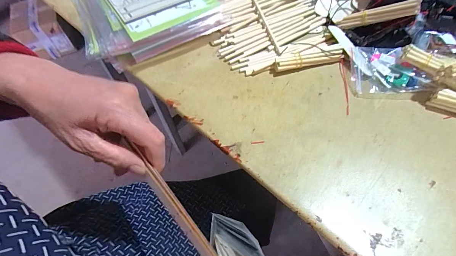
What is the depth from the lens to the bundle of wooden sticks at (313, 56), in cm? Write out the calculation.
Edges: (274, 64), (343, 51)
True size across the view ≈ 10.1 cm
Apparent size = sqrt((343 - 274)^2 + (64 - 51)^2) = 70 px
Focal length ≈ 270 px
Distance from the camera = focal length * true size / apparent size = 270 * 10.1 / 70 = 39.0 cm
